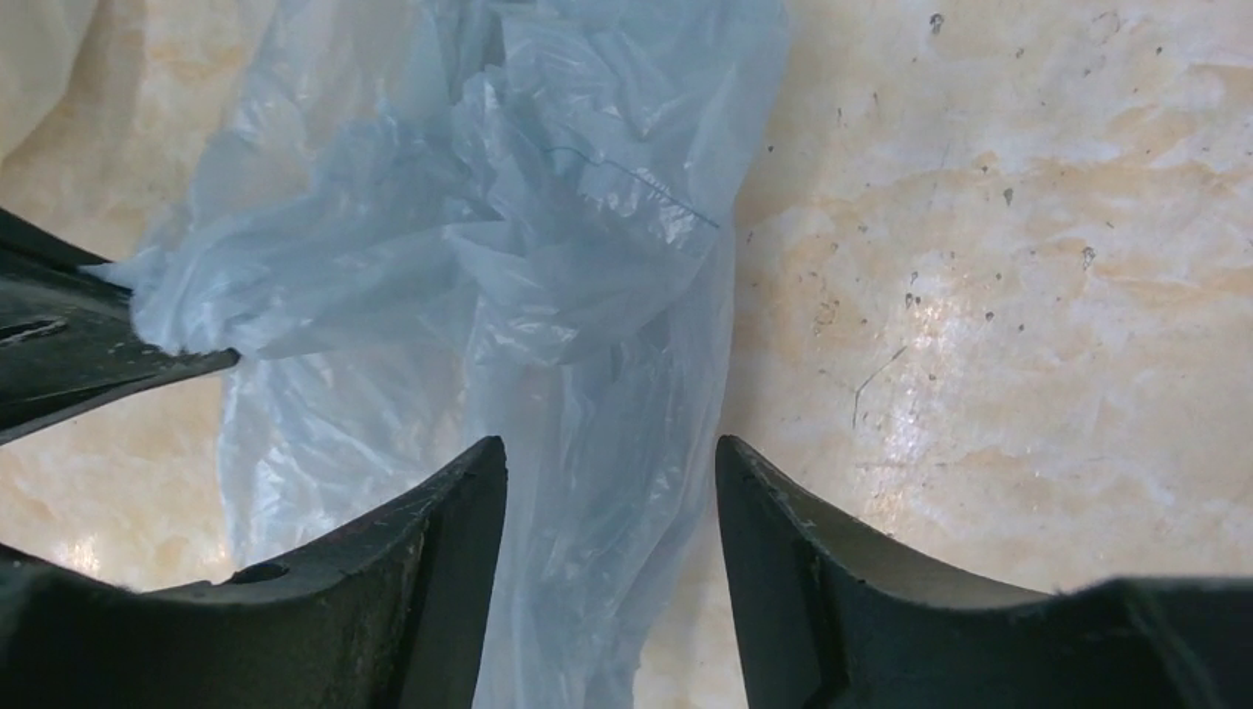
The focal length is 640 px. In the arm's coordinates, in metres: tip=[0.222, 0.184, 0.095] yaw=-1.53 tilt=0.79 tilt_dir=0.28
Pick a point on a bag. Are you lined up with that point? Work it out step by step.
Bag: at (519, 266)
Where the gripper would land if lowered vertically: (667, 393)
Error right in the picture ~ -0.049 m
Error up in the picture ~ 0.044 m
Picture right, in the arm's axes = (cos(yaw), sin(yaw)) = (cos(-1.53), sin(-1.53)) = (0.041, -0.999)
Picture up, in the arm's axes = (-sin(yaw), cos(yaw)) = (0.999, 0.041)
Move = error right * picture right + error up * picture up = -0.049 * (0.041, -0.999) + 0.044 * (0.999, 0.041) = (0.042, 0.051) m
New position = tip + move = (0.222, 0.184) + (0.042, 0.051) = (0.264, 0.235) m
Length of the move = sqrt(0.042**2 + 0.051**2) = 0.066 m
Lined up (within 0.02 m)? 0.066 >= 0.02, so no
